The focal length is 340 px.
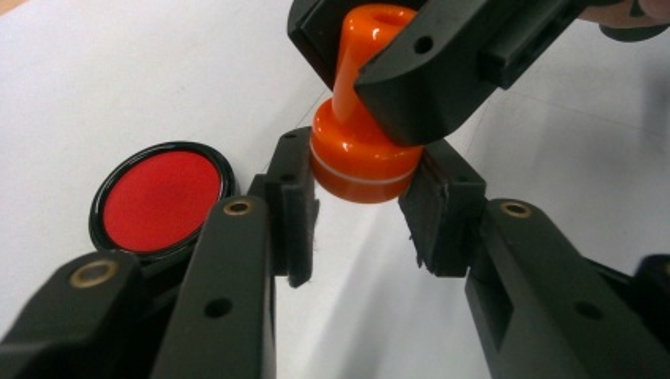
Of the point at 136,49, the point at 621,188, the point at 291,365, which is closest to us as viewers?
the point at 291,365

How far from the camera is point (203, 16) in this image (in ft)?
0.887

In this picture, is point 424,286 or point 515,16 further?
point 424,286

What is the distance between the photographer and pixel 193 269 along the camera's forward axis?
5.7 cm

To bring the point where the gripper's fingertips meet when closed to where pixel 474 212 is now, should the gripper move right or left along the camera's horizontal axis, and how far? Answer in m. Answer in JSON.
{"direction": "right", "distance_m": 0.028}

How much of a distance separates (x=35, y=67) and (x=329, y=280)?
0.269 metres

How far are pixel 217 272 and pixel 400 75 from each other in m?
0.045

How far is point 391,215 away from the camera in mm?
163

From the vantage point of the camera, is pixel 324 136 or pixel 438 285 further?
pixel 438 285

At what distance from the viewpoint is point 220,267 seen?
5.7 cm

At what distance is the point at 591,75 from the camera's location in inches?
8.18

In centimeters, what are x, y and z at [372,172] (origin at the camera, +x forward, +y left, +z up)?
(8.2, -0.9, 0.4)

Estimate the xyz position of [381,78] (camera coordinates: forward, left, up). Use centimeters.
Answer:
(6.0, -0.8, 2.0)

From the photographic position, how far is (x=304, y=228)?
7.9 cm

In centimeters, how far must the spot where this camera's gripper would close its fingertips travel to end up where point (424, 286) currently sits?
6.7

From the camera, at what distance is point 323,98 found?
210 mm

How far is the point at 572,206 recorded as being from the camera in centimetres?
16.0

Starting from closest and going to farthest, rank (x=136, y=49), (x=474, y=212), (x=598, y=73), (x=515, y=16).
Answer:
(x=515, y=16) < (x=474, y=212) < (x=598, y=73) < (x=136, y=49)

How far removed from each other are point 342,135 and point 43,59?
0.290m

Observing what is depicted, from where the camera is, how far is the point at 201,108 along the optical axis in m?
0.212

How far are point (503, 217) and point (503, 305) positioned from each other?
0.062 ft

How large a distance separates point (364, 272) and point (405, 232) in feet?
0.088

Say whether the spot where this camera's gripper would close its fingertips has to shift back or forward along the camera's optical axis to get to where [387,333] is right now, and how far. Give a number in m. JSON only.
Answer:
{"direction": "forward", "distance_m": 0.027}

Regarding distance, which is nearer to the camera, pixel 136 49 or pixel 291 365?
pixel 291 365

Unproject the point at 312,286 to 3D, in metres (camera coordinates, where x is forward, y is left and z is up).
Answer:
(0.147, 0.010, -0.042)

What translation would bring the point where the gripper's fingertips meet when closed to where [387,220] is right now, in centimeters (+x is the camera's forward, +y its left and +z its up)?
(5.4, -2.0, -1.9)

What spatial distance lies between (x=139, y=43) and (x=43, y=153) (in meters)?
0.107
